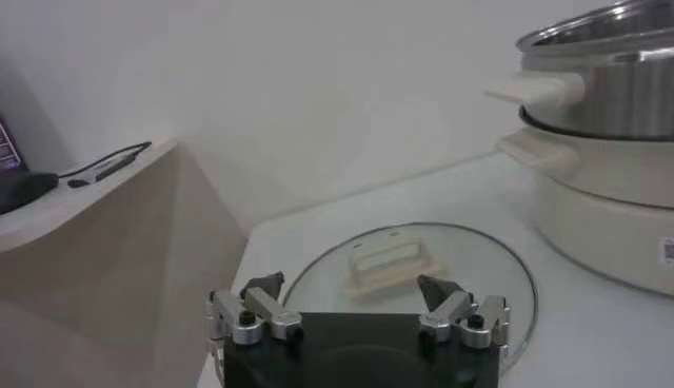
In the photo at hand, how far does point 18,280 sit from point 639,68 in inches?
40.53

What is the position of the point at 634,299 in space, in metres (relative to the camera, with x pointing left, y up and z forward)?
(-0.260, -0.091, 0.301)

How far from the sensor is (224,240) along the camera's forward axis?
2.313ft

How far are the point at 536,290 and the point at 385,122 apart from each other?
37.6 cm

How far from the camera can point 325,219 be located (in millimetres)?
610

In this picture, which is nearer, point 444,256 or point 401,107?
point 444,256

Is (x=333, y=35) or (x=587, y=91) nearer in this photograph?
(x=587, y=91)

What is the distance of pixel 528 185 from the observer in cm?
51.2

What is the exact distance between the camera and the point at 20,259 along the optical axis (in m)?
0.696

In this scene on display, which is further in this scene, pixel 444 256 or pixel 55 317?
pixel 55 317

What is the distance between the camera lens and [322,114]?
611 mm

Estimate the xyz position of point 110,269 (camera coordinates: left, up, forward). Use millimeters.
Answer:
(477, -153, 717)

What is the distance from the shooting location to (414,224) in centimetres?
50.8

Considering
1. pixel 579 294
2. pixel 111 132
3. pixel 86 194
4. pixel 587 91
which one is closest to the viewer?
pixel 587 91

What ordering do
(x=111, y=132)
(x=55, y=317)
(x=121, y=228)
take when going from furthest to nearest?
(x=55, y=317), (x=121, y=228), (x=111, y=132)

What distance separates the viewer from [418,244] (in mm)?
377

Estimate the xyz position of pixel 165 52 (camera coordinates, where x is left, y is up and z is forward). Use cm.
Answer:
(28.2, 23.4, 56.2)

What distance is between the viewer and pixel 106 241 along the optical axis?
69.3cm

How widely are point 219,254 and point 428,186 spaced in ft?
1.448

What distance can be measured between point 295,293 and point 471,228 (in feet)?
0.814

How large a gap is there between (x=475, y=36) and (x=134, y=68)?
0.567 m

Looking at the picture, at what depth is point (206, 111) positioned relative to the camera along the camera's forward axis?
602 mm
